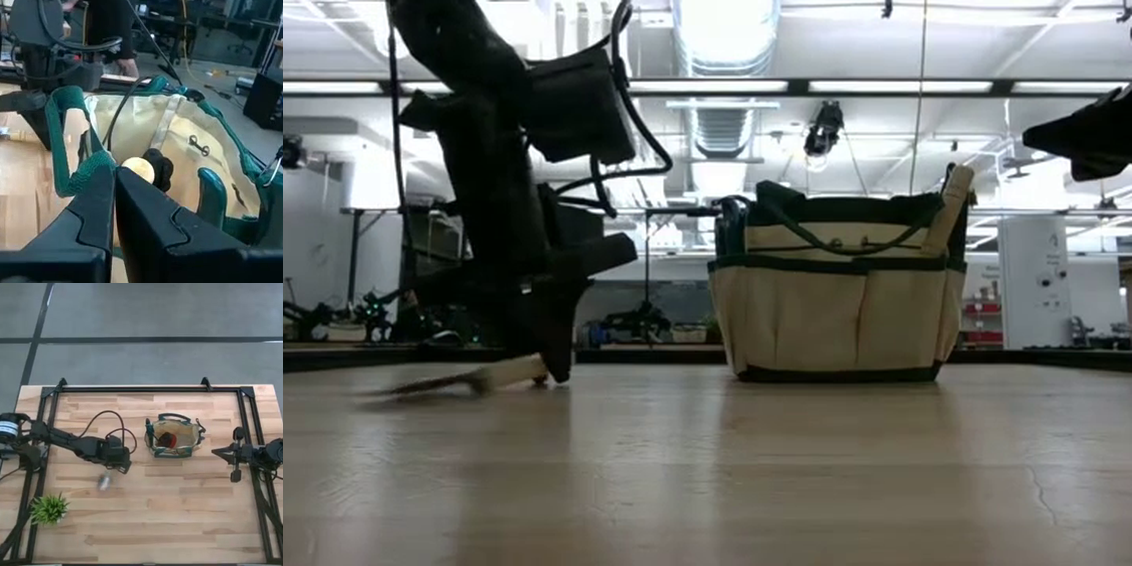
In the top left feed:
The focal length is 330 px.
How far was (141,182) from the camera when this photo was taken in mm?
93

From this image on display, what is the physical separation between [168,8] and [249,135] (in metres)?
2.385

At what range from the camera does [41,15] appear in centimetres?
35.3

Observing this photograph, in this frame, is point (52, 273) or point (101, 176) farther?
point (101, 176)

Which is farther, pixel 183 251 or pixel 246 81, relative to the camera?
pixel 246 81

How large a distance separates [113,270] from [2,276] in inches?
12.29

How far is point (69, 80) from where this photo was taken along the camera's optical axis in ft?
1.301

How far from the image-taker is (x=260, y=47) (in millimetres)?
5097

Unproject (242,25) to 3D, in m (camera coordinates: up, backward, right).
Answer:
(1.680, -4.938, 1.431)

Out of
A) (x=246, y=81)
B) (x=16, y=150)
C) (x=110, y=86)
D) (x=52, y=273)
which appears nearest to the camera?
(x=52, y=273)

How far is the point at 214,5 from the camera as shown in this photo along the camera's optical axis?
4784mm

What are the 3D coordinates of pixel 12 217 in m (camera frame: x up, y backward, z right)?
(-0.083, -0.340, -0.139)

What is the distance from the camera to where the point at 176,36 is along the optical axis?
193.55 inches

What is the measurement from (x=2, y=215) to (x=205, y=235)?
324 mm

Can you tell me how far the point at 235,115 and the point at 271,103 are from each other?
412mm

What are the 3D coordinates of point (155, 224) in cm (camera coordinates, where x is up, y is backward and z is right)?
(-1.7, -7.0, 0.3)

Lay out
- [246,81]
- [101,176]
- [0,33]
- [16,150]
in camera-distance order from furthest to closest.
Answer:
1. [246,81]
2. [0,33]
3. [16,150]
4. [101,176]

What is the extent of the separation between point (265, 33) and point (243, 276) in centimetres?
550.0

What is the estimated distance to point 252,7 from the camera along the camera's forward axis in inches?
190.67

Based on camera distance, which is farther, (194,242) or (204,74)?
(204,74)

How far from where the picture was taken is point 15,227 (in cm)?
33.0

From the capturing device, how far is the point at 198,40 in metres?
4.963

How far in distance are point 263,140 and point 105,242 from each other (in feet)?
11.424
